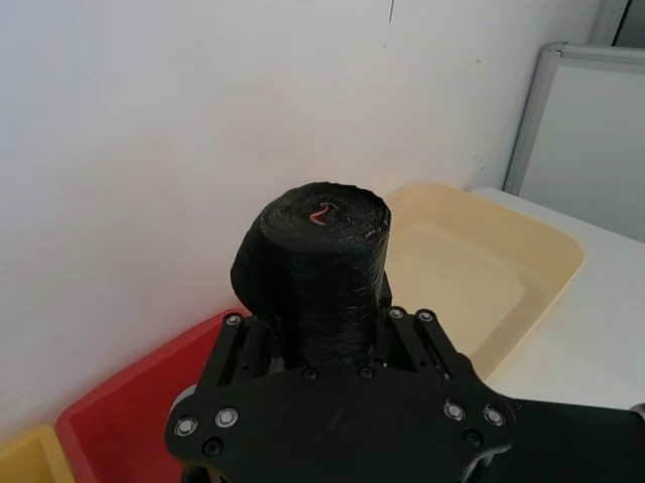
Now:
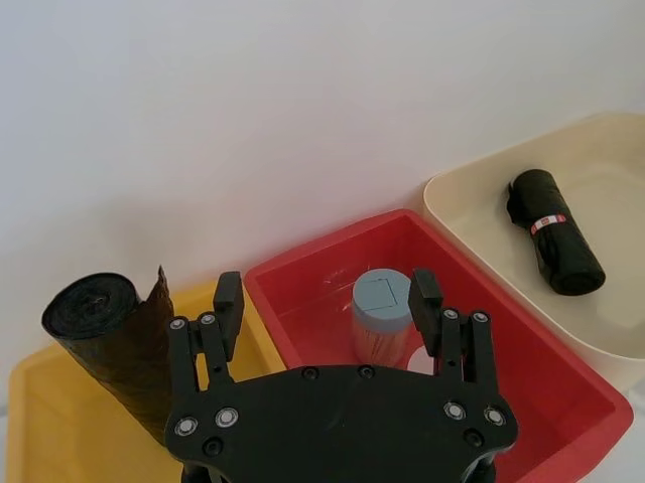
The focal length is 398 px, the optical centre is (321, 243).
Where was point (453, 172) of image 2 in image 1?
hidden
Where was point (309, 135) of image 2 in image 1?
[108, 262]
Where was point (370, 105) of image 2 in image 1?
[171, 223]
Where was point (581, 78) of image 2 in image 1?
[381, 165]
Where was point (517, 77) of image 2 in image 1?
[320, 175]
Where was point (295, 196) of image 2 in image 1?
[107, 321]
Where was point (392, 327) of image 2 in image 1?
hidden
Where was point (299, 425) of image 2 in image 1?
on the gripper
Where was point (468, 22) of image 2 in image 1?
[256, 140]
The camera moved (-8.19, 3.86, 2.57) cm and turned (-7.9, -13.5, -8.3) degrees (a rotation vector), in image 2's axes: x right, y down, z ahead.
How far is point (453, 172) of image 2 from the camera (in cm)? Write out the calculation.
Match in image 1: hidden, so can't triangulate
Depth by eye ≈ 43.4 cm
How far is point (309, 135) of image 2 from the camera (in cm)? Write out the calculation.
Match in image 1: (108, 262)
Lens distortion: small
With the camera's turn undone = (108, 262) rotated by (7.9, 13.5, 8.3) degrees = (219, 186)
Disparity in x = 219 - 309 = -90 px
Pixels from centre = 219 - 321 = -102 px
Depth = (focal length * move right - pixels from centre * move ahead) / disparity = (398 * (-8.19) - (-102) * 2.57) / (-90) = (-3259.62 - (-262.14)) / (-90) = -2997.48 / (-90) = 33.3 cm
